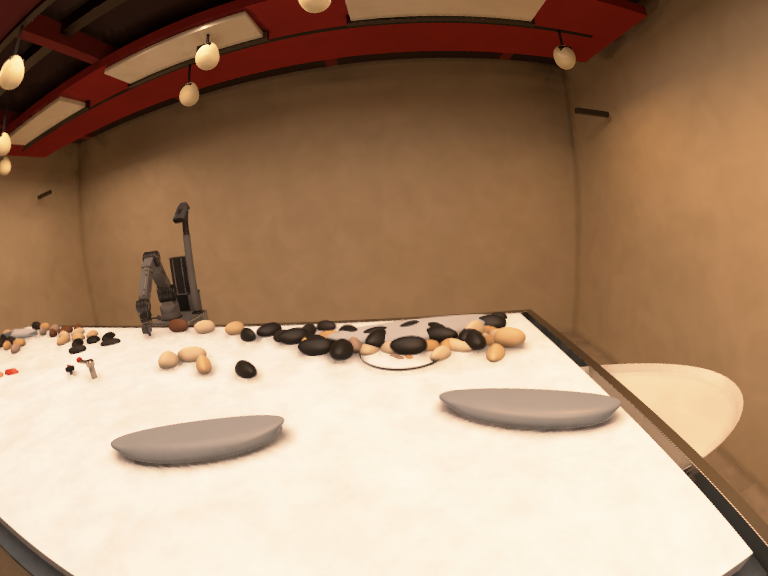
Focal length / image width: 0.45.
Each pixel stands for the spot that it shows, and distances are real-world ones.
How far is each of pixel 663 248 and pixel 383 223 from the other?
8.530 feet

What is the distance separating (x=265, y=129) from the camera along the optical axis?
129.87 inches

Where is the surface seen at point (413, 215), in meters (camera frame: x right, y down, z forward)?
(0.299, -0.736, 3.432)

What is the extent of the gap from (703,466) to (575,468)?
0.32 meters

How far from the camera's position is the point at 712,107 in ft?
3.90

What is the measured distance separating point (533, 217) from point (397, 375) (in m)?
2.95

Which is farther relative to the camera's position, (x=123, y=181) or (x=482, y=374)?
(x=123, y=181)

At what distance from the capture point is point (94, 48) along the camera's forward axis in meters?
1.41

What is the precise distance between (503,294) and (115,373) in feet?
11.33

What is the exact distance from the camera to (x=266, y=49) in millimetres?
2052

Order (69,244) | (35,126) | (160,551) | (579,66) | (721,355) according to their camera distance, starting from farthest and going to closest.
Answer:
(69,244) → (579,66) → (35,126) → (721,355) → (160,551)

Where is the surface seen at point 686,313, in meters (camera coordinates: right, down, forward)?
(2.102, 0.177, 1.735)

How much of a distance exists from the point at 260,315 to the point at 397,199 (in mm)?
1991

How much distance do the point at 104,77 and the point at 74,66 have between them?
1.933 feet

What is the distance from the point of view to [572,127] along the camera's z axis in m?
3.11

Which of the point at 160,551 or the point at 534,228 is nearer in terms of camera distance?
the point at 160,551

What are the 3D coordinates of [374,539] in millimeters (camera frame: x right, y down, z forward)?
(-15, 410, 457)

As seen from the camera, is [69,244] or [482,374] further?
[69,244]

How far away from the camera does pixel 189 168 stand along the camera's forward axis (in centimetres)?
341.6

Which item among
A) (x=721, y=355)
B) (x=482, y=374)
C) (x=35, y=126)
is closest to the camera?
(x=482, y=374)

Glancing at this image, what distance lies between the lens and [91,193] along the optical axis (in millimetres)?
3522

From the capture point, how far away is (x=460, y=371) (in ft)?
3.46

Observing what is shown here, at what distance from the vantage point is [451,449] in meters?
0.68
